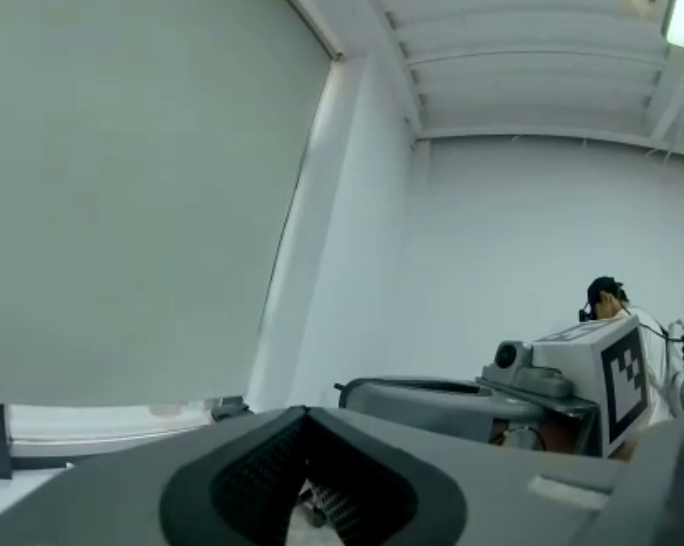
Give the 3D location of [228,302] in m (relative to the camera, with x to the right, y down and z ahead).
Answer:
(-0.448, 0.117, 0.919)

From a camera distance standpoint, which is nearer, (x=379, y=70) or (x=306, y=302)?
(x=306, y=302)

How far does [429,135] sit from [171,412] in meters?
2.851

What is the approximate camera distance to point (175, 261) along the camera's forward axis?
0.713 metres

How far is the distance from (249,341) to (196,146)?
0.813 m

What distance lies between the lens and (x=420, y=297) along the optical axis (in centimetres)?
193.5

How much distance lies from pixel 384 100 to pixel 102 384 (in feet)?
6.972

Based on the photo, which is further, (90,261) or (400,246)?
(400,246)

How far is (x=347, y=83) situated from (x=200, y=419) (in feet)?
6.772

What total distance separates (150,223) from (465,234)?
6.692 feet

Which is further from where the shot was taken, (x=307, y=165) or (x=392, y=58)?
(x=392, y=58)

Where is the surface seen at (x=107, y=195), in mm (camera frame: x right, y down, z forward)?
(-639, -229, 504)

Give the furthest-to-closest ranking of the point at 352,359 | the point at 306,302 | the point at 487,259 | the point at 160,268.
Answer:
the point at 487,259
the point at 352,359
the point at 306,302
the point at 160,268

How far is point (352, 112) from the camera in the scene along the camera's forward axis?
122.4cm

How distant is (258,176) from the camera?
99.3cm

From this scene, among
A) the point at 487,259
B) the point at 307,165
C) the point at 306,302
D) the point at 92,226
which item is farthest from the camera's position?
the point at 487,259

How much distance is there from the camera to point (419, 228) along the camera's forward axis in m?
2.077

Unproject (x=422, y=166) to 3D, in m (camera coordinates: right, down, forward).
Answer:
(0.742, -0.961, 2.183)

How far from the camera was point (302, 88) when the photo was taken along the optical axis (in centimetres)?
116.9

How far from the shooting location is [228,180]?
864mm

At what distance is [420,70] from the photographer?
5.621ft

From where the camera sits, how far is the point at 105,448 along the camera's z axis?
0.548 m

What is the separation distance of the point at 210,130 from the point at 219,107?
0.112 meters
